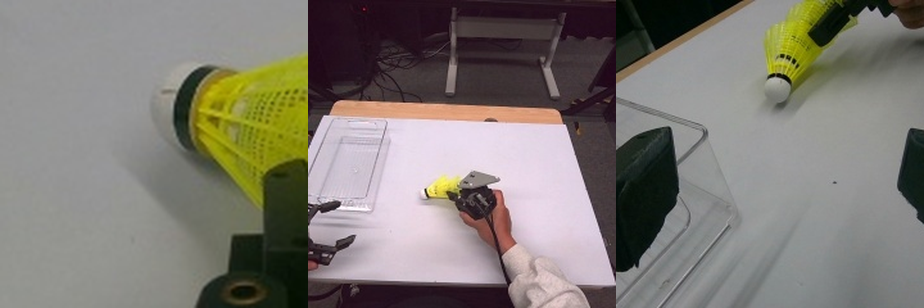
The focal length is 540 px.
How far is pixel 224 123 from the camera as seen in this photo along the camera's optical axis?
5.31 inches

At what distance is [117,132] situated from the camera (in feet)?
0.62

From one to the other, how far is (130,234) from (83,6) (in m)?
0.12

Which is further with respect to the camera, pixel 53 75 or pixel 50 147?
pixel 53 75

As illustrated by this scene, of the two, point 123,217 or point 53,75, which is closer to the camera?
point 123,217

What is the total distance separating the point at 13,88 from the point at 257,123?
119 mm

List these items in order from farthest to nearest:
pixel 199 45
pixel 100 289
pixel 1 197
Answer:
pixel 199 45 → pixel 1 197 → pixel 100 289

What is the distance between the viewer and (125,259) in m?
0.16

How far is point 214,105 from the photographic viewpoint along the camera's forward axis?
14.2 centimetres

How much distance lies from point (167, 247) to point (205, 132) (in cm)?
3.6

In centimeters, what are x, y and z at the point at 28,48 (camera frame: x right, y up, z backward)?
(-4.6, 4.1, -22.7)

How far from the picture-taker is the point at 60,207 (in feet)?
0.57

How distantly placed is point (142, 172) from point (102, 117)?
29 mm

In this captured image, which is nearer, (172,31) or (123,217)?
(123,217)

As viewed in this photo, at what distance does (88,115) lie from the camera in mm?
198

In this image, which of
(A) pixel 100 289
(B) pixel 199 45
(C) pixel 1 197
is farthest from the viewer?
(B) pixel 199 45

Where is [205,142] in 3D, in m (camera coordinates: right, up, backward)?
(0.014, 0.003, -0.150)

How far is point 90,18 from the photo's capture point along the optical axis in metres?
0.23

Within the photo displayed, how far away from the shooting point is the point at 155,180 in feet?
0.57

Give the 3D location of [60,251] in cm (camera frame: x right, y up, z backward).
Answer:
(-2.6, -2.8, -16.4)

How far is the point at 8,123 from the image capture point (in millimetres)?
201

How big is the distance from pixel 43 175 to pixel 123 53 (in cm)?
6.1
